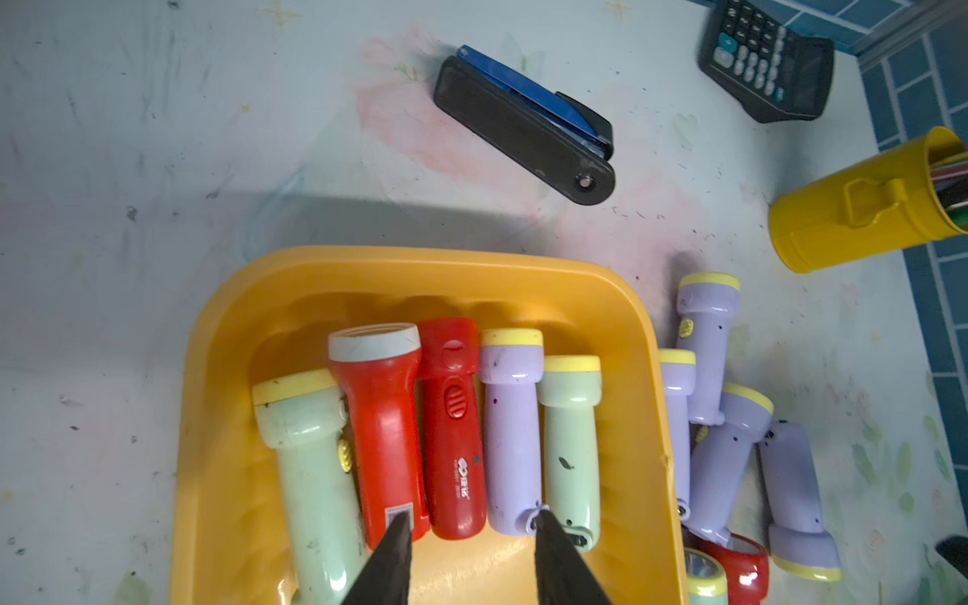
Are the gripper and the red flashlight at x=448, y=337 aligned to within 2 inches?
yes
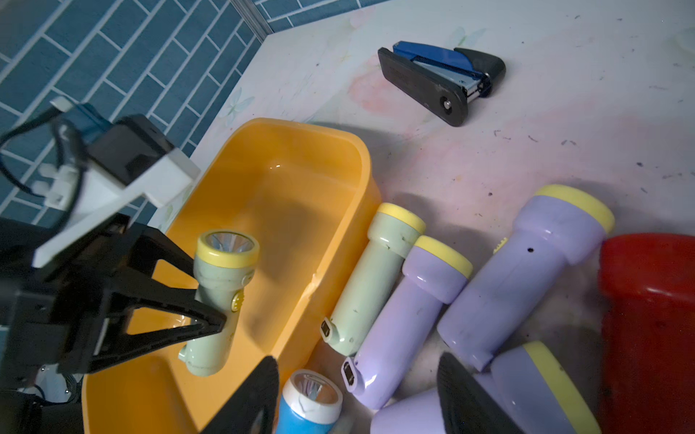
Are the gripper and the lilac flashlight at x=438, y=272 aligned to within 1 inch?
no
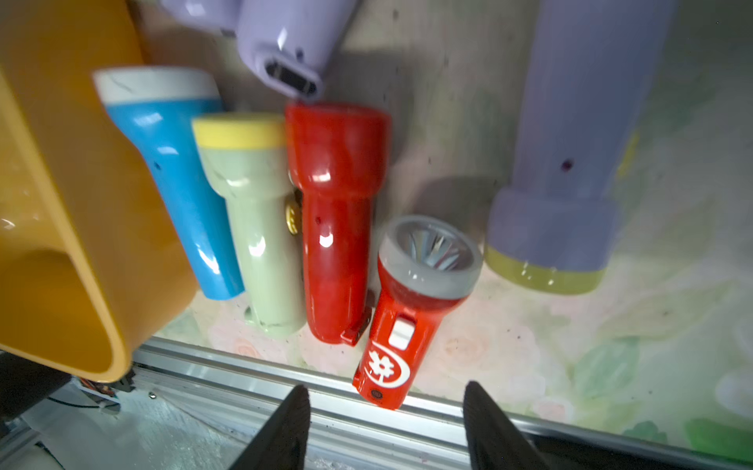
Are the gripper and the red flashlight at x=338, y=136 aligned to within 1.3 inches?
no
